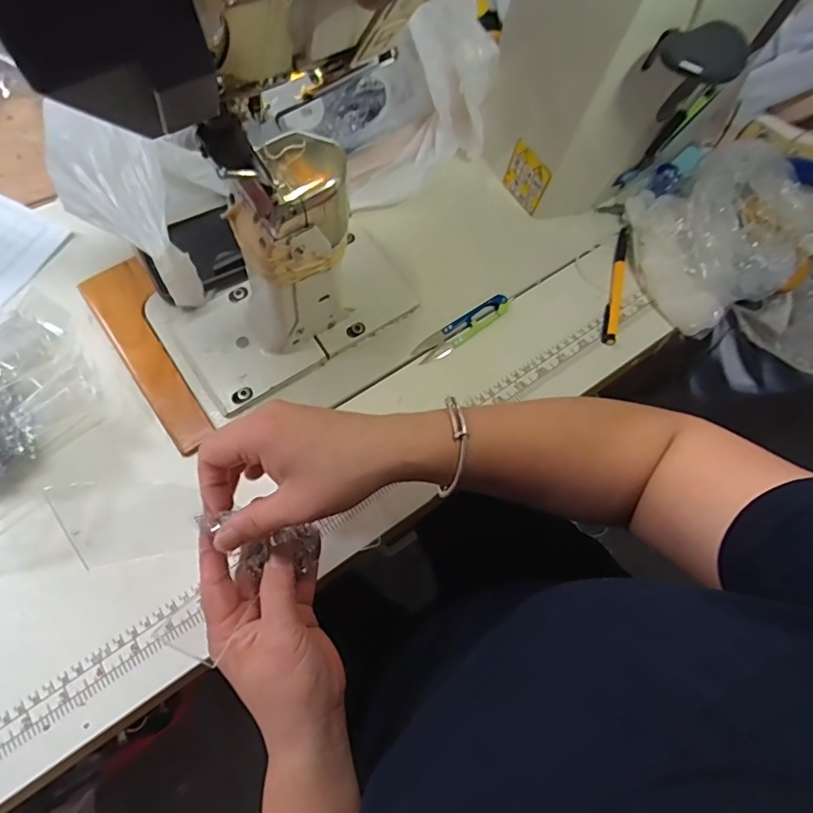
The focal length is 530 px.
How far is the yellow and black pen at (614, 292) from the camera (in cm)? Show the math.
Edge pixels: (627, 226), (607, 344)
Real span across the view ≈ 11.7 cm
Apparent span = √((627 - 607)² + (344 - 226)²) = 120 px
Depth = focal length · real span / apparent span = 530 · 11.7 / 120 = 51.7 cm
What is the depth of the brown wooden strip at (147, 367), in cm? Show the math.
Edge pixels: (105, 269), (204, 436)
Real span across the view ≈ 17.1 cm
Apparent span = √((204 - 105)² + (436 - 269)²) = 194 px
Depth = focal length · real span / apparent span = 530 · 17.1 / 194 = 46.7 cm
